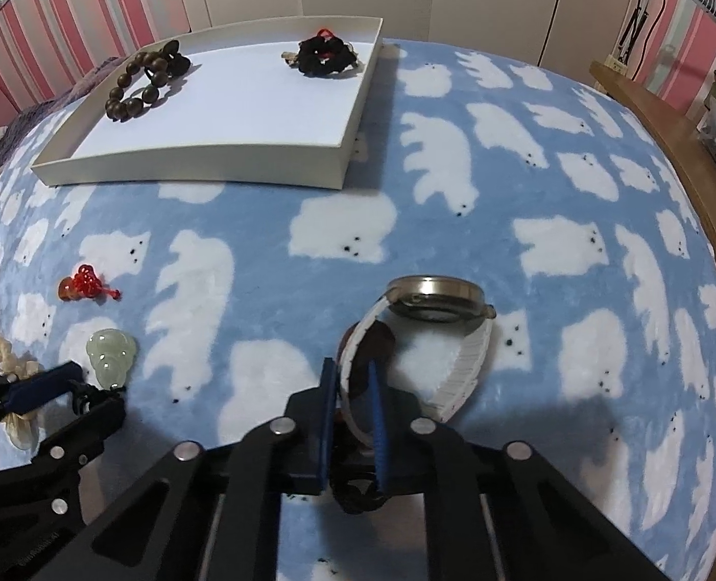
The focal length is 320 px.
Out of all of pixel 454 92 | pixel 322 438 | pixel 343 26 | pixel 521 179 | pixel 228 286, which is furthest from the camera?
pixel 343 26

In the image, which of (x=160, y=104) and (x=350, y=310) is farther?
(x=160, y=104)

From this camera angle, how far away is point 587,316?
0.489 ft

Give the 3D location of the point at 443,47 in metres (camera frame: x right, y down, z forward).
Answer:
(0.103, -0.285, 0.278)

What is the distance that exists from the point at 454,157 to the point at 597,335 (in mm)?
149

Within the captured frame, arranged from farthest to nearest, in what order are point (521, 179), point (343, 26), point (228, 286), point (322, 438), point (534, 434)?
point (343, 26), point (521, 179), point (228, 286), point (534, 434), point (322, 438)

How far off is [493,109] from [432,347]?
0.21 metres

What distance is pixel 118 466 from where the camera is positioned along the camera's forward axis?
112 mm

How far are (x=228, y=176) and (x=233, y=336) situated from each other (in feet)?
0.34

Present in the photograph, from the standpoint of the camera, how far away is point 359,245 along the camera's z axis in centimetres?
16.8

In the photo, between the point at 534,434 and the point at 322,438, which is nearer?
the point at 322,438

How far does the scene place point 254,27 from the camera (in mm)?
259

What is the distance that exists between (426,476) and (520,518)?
0.086 ft

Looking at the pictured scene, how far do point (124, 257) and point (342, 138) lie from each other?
0.16 meters

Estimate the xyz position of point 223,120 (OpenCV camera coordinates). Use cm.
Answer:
(-11.0, -14.1, 21.5)

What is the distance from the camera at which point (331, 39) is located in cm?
23.9

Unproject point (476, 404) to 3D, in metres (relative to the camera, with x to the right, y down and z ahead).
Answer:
(0.056, 0.054, 0.134)

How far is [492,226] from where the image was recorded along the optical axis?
173 mm

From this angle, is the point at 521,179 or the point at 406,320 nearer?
the point at 406,320

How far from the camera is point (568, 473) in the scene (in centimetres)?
11.5

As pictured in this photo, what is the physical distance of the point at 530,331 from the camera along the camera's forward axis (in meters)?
0.15

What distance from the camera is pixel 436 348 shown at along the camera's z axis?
0.15 m

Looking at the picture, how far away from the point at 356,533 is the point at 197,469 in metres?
0.09
